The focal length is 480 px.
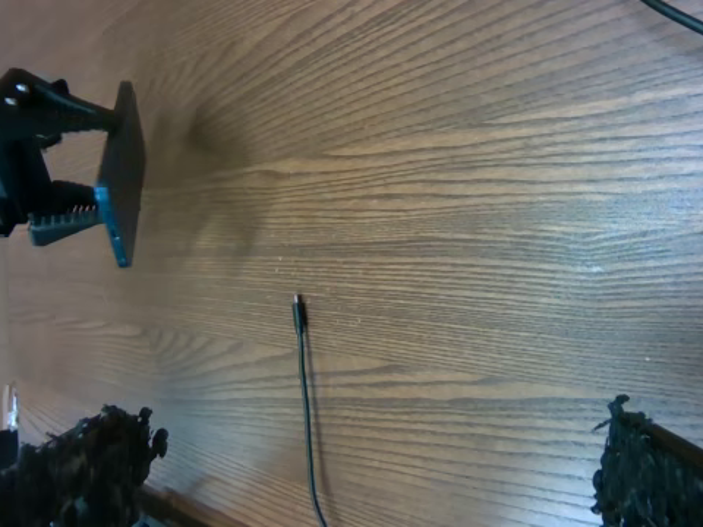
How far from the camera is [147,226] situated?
1.834ft

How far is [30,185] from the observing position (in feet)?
1.294

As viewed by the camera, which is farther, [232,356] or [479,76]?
[232,356]

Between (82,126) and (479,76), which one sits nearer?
(479,76)

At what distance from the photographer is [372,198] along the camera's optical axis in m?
0.355

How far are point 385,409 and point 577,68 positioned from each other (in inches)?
10.27

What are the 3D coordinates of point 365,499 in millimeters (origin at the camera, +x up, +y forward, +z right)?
(-186, 373, 11)

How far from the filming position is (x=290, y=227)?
0.411m

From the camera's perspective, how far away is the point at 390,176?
0.343 m

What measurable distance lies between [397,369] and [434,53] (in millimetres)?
223

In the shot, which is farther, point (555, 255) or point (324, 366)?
point (324, 366)

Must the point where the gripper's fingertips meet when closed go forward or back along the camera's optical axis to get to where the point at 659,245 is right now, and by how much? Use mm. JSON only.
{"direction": "forward", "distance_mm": 143}

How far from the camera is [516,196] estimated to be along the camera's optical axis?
0.936 feet

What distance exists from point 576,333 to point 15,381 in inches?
37.53

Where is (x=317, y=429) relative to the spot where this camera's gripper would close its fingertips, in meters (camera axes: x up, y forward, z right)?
(-0.105, 0.308, -0.034)

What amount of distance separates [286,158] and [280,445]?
255 mm

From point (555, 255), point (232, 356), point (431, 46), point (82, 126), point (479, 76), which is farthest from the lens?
point (232, 356)

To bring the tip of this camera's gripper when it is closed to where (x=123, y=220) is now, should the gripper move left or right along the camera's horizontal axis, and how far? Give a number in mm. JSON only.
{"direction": "left", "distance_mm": 165}

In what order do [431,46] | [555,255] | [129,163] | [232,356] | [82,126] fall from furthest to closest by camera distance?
[232,356] > [129,163] > [82,126] > [431,46] > [555,255]

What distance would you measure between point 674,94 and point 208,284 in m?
0.416

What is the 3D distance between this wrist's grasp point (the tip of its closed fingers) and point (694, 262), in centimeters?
21.8

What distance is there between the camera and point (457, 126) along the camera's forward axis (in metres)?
0.308

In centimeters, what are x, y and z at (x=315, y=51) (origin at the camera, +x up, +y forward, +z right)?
(17.0, 38.2, -2.8)

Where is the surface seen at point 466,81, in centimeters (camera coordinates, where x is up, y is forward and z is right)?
(11.8, 30.2, 7.4)

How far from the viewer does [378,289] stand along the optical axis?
1.164 feet

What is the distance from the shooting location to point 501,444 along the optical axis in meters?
0.300

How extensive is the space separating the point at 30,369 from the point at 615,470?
946 millimetres
